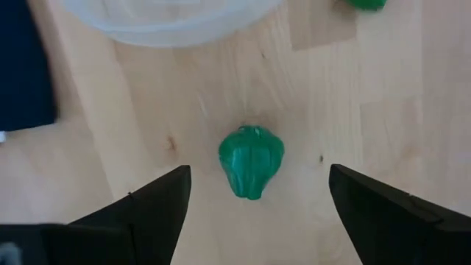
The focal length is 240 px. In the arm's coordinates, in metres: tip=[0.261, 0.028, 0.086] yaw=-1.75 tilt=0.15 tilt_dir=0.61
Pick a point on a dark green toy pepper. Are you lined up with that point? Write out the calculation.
Dark green toy pepper: pixel (251, 148)
Spot straight below the gripper: (260, 135)
Error right in the image ≈ -0.007 m
Error up in the image ≈ -0.008 m
Image right, in the arm's axes = (cos(yaw), sin(yaw)) = (cos(-1.75), sin(-1.75)) = (-0.178, -0.984)
Image up, in the arm's axes = (-sin(yaw), cos(yaw)) = (0.984, -0.178)
Move = error right · image right + error up · image up = -0.007 · (-0.178, -0.984) + (-0.008) · (0.984, -0.178) = (-0.007, 0.008) m
New position = tip + move = (0.261, 0.028) + (-0.007, 0.008) = (0.254, 0.036) m
Distance to move = √((-0.007)² + 0.008²) = 0.011 m
Lined up (within 0.02 m)? 0.011 < 0.02, so yes
